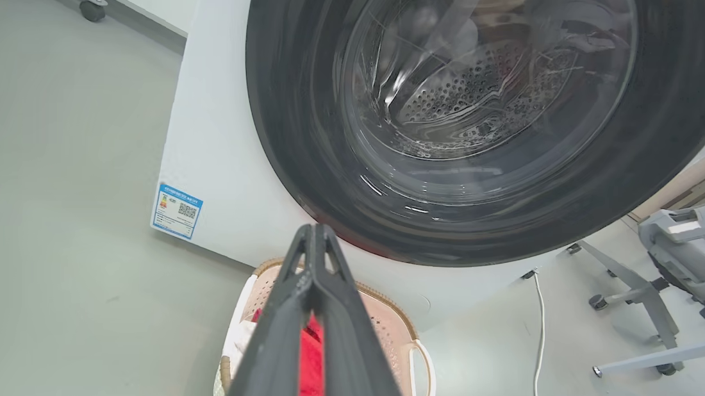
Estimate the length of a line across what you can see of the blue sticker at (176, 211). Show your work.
Actual span ≈ 7.3 cm
Opposite edges: (155, 204), (197, 219)
Span in the image = √((197 − 155)² + (219 − 204)²) = 45 px
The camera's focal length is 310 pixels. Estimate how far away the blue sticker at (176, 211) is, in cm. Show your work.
Distance = focal length × actual span / span in the image = 310 × 7.3 / 45 = 50.3 cm
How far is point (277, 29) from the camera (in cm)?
29.7
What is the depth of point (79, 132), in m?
0.621
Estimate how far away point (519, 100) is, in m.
0.369
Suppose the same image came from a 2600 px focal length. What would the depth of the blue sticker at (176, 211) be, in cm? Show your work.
Distance = focal length × actual span / span in the image = 2600 × 7.3 / 45 = 421.8 cm
